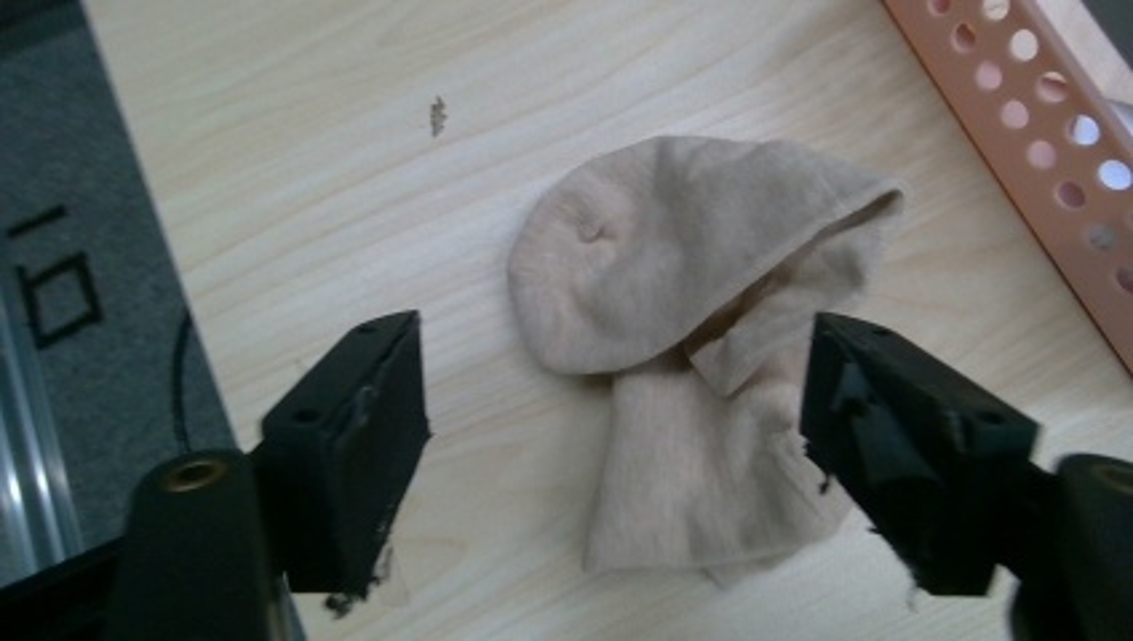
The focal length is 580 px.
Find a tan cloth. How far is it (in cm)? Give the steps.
Location: (698, 239)
Edges: (672, 565), (714, 139)
Size in pixels = √((714 - 672)² + (565 - 139)²) = 428 px
Actual size ≈ 13.1 cm
Distance from the camera = focal length · actual size / size in pixels = 580 · 13.1 / 428 = 17.8 cm
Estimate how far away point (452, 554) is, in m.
0.191
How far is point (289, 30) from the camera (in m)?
0.226
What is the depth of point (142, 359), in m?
0.840
